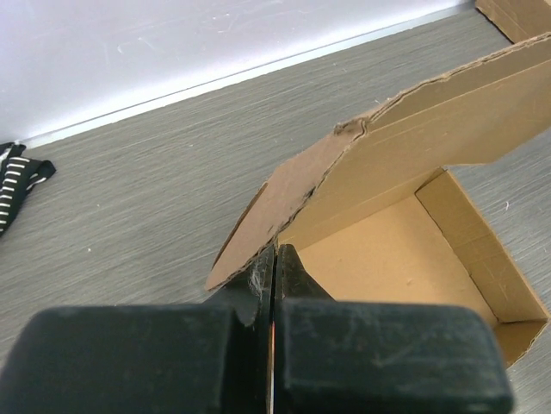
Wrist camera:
[INFO] the tray floor seen at (396, 250) distance from lens: 39.5 centimeters
[INFO] the spot at (413, 276) vs the spot at (55, 373) closest: the spot at (55, 373)
[INFO] range the spot at (365, 241) to the tray floor seen at (396, 250): 3.8 centimeters
[INFO] camera proximity the spot at (365, 241) vs the spot at (241, 109): the spot at (365, 241)
[INFO] the spot at (473, 259) range from camera: 38.2 centimeters
[INFO] the spot at (208, 402) camera range: 3.1 centimeters
[INFO] measured depth of the spot at (249, 148): 43.8 centimeters
